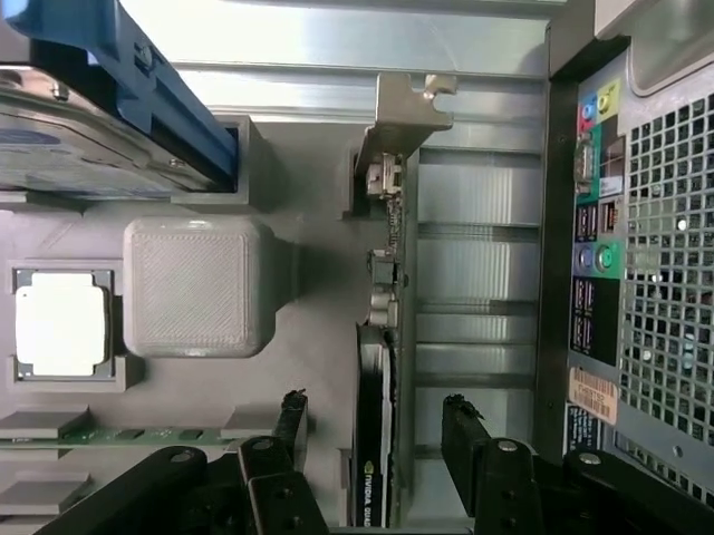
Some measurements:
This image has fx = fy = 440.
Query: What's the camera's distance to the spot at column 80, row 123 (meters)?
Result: 0.099 m
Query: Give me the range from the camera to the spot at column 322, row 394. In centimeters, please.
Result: 23.0 cm
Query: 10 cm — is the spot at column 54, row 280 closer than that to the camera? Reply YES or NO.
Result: NO
